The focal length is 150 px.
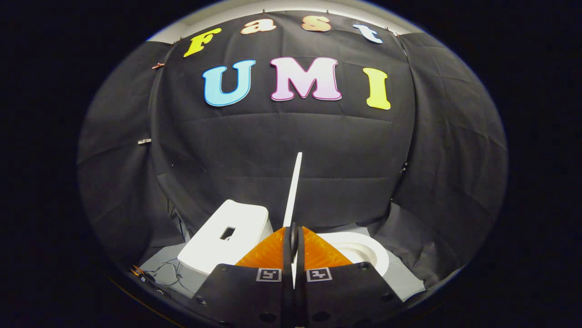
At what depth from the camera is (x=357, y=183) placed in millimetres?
860

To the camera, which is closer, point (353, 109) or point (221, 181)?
point (353, 109)

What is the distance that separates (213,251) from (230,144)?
0.64 metres

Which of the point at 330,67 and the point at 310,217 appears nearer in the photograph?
the point at 330,67

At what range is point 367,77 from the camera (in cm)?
59.2

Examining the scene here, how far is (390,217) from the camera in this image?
38.46 inches

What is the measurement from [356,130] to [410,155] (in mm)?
446

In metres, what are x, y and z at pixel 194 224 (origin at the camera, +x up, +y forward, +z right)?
(-0.610, 1.007, -0.934)

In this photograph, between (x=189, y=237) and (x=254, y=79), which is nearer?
(x=254, y=79)

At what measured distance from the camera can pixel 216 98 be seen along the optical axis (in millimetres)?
660

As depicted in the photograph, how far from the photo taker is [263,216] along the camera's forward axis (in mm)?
547

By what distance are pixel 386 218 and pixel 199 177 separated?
1538 mm

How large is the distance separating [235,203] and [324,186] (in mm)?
520

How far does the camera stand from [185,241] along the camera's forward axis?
38.18 inches

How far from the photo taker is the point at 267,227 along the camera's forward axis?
1.730 ft

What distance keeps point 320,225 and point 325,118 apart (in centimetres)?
85.2

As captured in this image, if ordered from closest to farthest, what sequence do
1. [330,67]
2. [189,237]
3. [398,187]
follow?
[330,67] → [398,187] → [189,237]

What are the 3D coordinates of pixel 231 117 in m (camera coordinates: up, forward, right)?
(0.309, 0.709, -0.350)

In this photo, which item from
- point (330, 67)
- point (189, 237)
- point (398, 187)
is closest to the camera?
point (330, 67)

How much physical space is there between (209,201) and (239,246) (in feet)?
2.52

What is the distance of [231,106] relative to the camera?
684 millimetres

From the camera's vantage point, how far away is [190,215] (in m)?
0.97

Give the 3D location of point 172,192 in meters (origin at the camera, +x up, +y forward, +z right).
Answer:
(-0.233, 0.841, -0.993)
